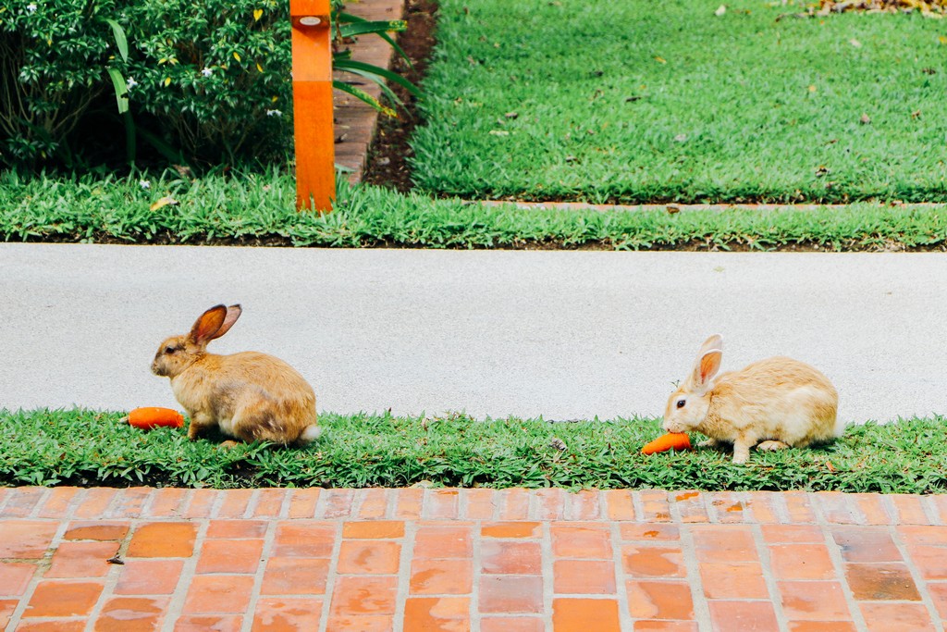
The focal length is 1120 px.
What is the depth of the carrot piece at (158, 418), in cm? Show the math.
Endpoints: (125, 418), (183, 418)
True span: about 23.5 cm
Apparent span = 183 - 125 = 58 px
Distance from the camera = focal length * true span / apparent span = 1120 * 23.5 / 58 = 453.8 cm
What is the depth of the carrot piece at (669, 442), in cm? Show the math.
Endpoints: (642, 447), (690, 440)
True span: about 18.5 cm
Apparent span = sqrt((690 - 642)^2 + (447 - 440)^2) = 49 px
Distance from the camera = focal length * true span / apparent span = 1120 * 18.5 / 49 = 422.9 cm
